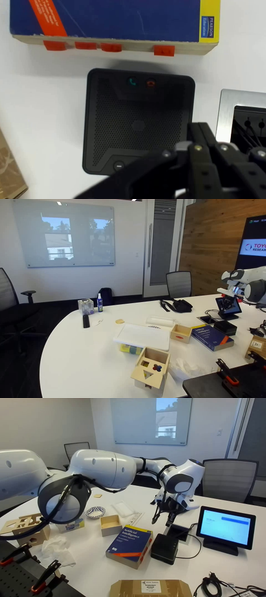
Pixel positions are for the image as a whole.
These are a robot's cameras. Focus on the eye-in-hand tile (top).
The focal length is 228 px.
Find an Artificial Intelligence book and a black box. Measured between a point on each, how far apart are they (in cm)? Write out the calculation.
Artificial Intelligence book: pixel (129, 18), depth ≈ 26.8 cm
Black box: pixel (138, 121), depth ≈ 25.3 cm
Offset in the image plane ≈ 12.1 cm
Depth offset = 26.8 - 25.3 = 1.5 cm
Straight-line distance = sqrt(offset in the image plane^2 + depth offset^2) = sqrt(12.1^2 + 1.5^2) = 12.2 cm
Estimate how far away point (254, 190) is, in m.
0.087
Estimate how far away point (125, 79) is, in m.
0.249
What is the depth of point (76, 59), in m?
0.313
